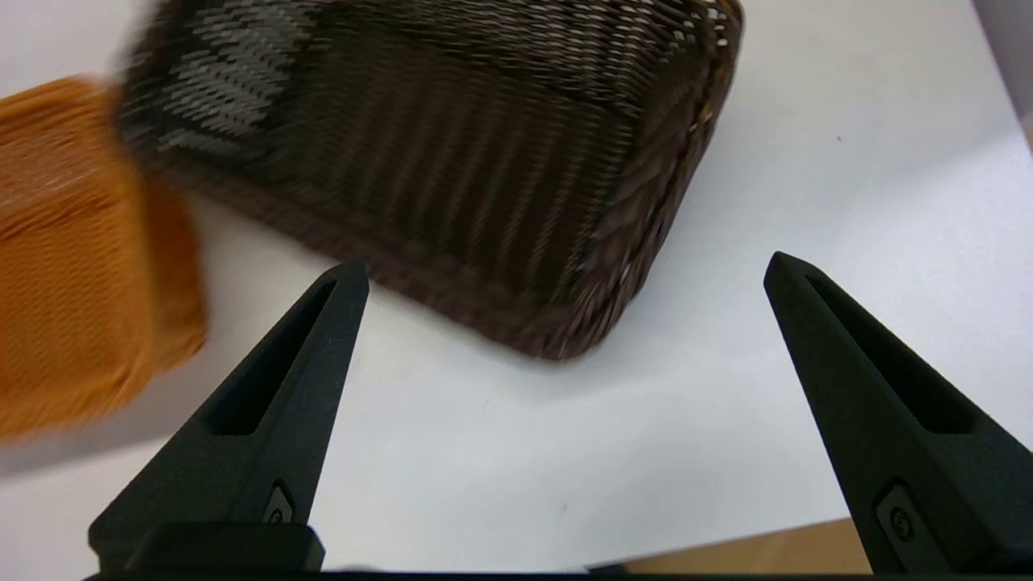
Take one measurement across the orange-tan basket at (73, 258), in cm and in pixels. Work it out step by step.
Real size ≈ 19.5 cm
Opposite edges: (103, 82), (103, 413)
Apparent size = 413 - 82 = 331 px
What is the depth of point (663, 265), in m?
0.330
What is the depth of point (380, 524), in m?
0.336
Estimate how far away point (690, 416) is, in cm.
31.5
